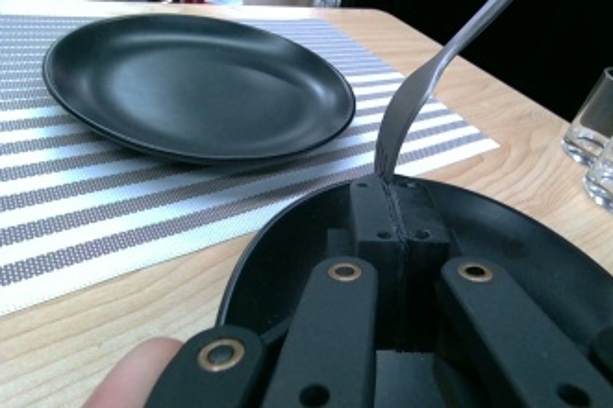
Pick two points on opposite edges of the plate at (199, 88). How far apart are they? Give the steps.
Actual size ≈ 20.5 cm
Edge pixels: (49, 89), (350, 89)
Size in the image = 350 - 49 = 301 px
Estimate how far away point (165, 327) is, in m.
0.172
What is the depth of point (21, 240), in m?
0.183
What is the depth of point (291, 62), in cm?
36.7
